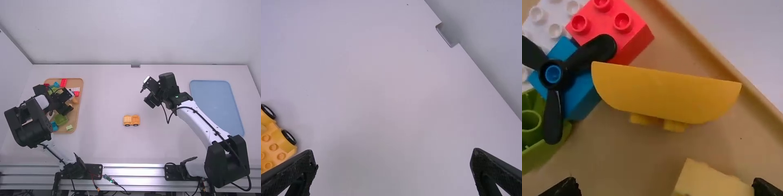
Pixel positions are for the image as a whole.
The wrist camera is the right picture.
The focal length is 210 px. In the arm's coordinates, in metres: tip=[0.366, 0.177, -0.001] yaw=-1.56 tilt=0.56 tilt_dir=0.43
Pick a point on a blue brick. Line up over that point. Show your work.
Blue brick: at (582, 97)
Going straight down, the gripper lands at: (674, 176)
Gap right in the image ≈ -0.043 m
Gap up in the image ≈ 0.043 m
Image right, in the arm's axes = (cos(yaw), sin(yaw)) = (cos(-1.56), sin(-1.56)) = (0.011, -1.000)
Image up, in the arm's axes = (-sin(yaw), cos(yaw)) = (1.000, 0.011)
Move = gap right · image right + gap up · image up = -0.043 · (0.011, -1.000) + 0.043 · (1.000, 0.011) = (0.043, 0.043) m
Goal = tip + move = (0.366, 0.177) + (0.043, 0.043) = (0.409, 0.220) m
Distance to move = √(0.043² + 0.043²) = 0.061 m
Lined up before the move (within 0.02 m)? 0.061 ≥ 0.02, so no
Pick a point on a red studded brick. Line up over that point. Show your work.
Red studded brick: at (614, 24)
Going straight down, the gripper lands at: (674, 176)
Gap right in the image ≈ -0.023 m
Gap up in the image ≈ 0.077 m
Image right, in the arm's axes = (cos(yaw), sin(yaw)) = (cos(-1.56), sin(-1.56)) = (0.011, -1.000)
Image up, in the arm's axes = (-sin(yaw), cos(yaw)) = (1.000, 0.011)
Move = gap right · image right + gap up · image up = -0.023 · (0.011, -1.000) + 0.077 · (1.000, 0.011) = (0.077, 0.024) m
Goal = tip + move = (0.366, 0.177) + (0.077, 0.024) = (0.443, 0.201) m
Distance to move = √(0.077² + 0.024²) = 0.081 m
Lined up before the move (within 0.02 m)? 0.081 ≥ 0.02, so no
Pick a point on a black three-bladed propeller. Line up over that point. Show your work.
Black three-bladed propeller: at (555, 89)
Going straight down, the gripper lands at: (674, 176)
Gap right in the image ≈ -0.053 m
Gap up in the image ≈ 0.047 m
Image right, in the arm's axes = (cos(yaw), sin(yaw)) = (cos(-1.56), sin(-1.56)) = (0.011, -1.000)
Image up, in the arm's axes = (-sin(yaw), cos(yaw)) = (1.000, 0.011)
Move = gap right · image right + gap up · image up = -0.053 · (0.011, -1.000) + 0.047 · (1.000, 0.011) = (0.046, 0.054) m
Goal = tip + move = (0.366, 0.177) + (0.046, 0.054) = (0.412, 0.231) m
Distance to move = √(0.046² + 0.054²) = 0.071 m
Lined up before the move (within 0.02 m)? 0.071 ≥ 0.02, so no
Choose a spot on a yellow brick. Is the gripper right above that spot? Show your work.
Yellow brick: at (709, 193)
Going straight down, the gripper lands at: (674, 176)
Gap right in the image ≈ 0.021 m
Gap up in the image ≈ 0.003 m
Image right, in the arm's axes = (cos(yaw), sin(yaw)) = (cos(-1.56), sin(-1.56)) = (0.011, -1.000)
Image up, in the arm's axes = (-sin(yaw), cos(yaw)) = (1.000, 0.011)
Move = gap right · image right + gap up · image up = 0.021 · (0.011, -1.000) + 0.003 · (1.000, 0.011) = (0.003, -0.021) m
Goal = tip + move = (0.366, 0.177) + (0.003, -0.021) = (0.369, 0.156) m
Distance to move = √(0.003² + (-0.021)²) = 0.021 m
Lined up (within 0.02 m)? 0.021 ≥ 0.02, so no
